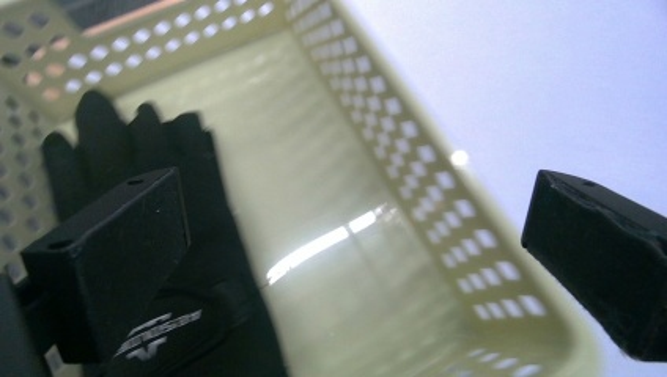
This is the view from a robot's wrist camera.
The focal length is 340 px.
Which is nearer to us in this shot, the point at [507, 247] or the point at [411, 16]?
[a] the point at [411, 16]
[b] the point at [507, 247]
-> b
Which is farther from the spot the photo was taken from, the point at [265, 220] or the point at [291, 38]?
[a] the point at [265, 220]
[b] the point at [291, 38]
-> b
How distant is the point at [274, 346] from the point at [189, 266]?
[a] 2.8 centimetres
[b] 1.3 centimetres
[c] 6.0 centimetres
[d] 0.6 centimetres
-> c
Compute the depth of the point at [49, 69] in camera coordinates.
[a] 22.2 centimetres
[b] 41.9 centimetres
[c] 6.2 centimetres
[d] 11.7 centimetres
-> a
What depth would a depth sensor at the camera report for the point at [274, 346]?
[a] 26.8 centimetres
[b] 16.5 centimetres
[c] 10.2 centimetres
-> b
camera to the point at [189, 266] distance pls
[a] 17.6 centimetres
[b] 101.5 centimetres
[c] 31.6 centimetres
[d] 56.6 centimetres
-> a
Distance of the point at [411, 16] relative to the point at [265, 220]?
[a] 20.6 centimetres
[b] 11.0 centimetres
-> a
